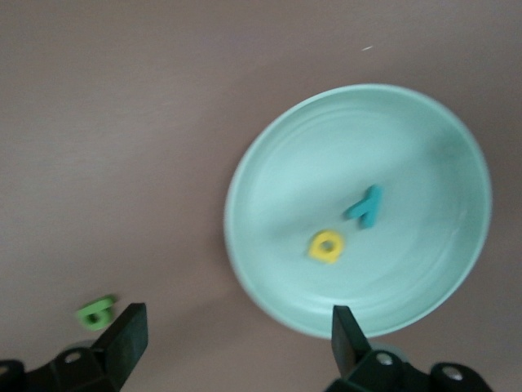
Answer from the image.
[request] How broad is the green plate?
[reply] 0.201 m.
[request] Estimate the camera's range to the green plate.
[reply] 0.251 m.
